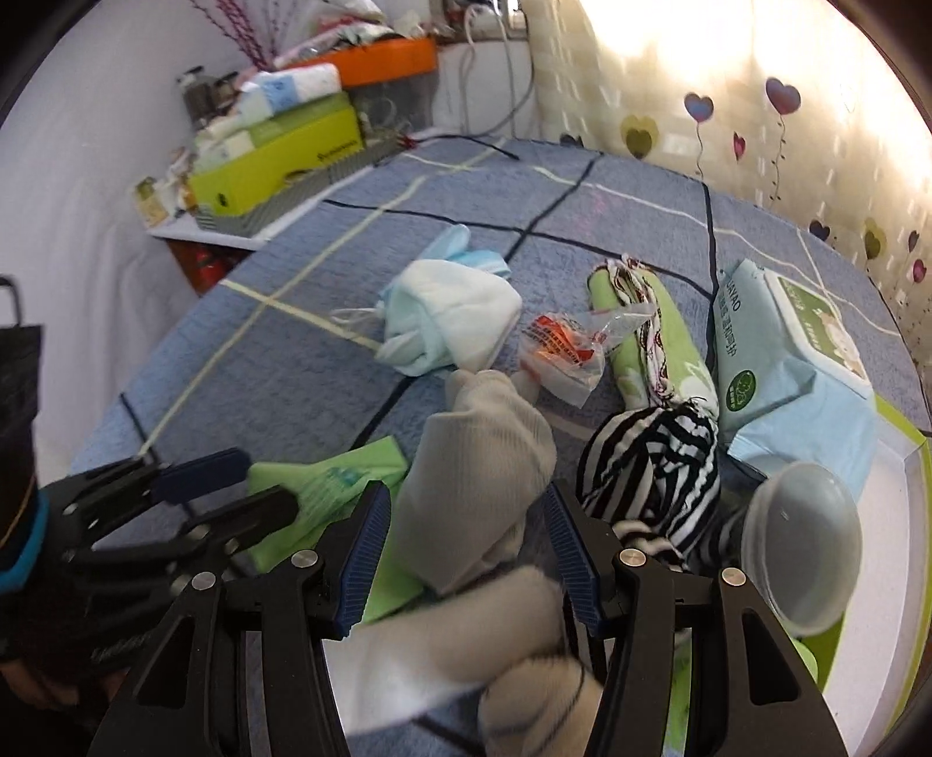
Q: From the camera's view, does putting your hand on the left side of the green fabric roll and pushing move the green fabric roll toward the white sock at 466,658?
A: no
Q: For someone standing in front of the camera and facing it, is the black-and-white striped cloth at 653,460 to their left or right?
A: left
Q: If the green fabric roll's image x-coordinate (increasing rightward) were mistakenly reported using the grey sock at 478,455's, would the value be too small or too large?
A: too small
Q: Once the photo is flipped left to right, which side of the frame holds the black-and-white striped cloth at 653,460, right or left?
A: left
